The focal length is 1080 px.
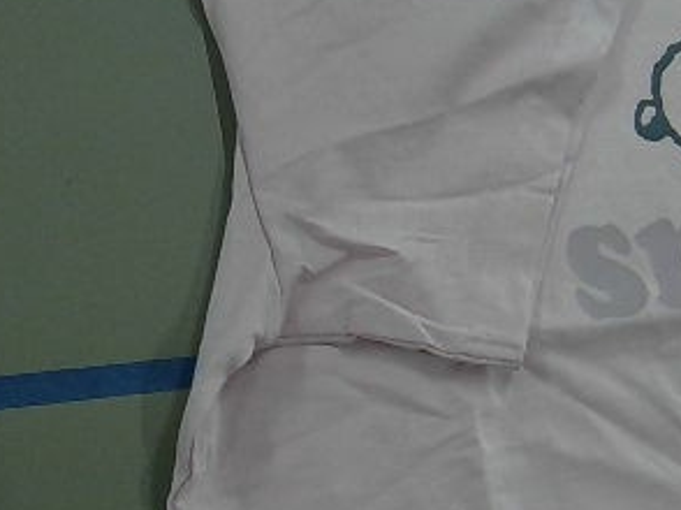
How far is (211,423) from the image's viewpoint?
32.0 cm

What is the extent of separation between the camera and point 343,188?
356 millimetres

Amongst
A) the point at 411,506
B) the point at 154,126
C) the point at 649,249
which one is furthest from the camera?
the point at 649,249

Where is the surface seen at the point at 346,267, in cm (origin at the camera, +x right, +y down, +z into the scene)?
(0.2, 0.4, 34.6)

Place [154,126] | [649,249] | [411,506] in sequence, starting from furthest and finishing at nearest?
[649,249], [154,126], [411,506]

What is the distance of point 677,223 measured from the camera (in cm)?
38.2

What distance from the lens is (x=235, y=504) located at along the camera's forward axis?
1.027ft

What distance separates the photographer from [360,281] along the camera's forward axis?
34.5 cm

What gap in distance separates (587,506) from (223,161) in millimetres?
160

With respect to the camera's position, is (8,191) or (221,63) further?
(221,63)

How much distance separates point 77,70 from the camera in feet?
1.159

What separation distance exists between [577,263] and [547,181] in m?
0.031

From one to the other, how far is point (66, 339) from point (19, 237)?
36 mm

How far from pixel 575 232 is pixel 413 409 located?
8.8 centimetres

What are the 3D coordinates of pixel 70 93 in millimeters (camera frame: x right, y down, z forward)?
(-87, -52, 350)

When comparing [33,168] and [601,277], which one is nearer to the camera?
[33,168]

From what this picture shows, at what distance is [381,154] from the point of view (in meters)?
0.364

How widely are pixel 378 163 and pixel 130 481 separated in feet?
0.435

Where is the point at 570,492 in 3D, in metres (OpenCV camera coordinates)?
(0.072, 0.074, 0.337)

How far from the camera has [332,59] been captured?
37.4 cm

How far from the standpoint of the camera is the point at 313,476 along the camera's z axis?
1.052ft

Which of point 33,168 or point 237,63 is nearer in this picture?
point 33,168

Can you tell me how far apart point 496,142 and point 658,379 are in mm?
97
